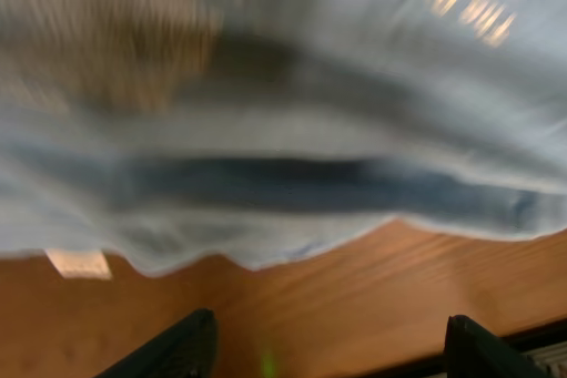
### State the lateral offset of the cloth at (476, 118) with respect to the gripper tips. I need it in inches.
Right by 2.5in.

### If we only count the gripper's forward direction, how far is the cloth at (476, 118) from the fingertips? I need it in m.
0.087m.

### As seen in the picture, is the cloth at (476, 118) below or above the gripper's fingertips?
Above.

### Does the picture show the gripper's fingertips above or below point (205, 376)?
Above.

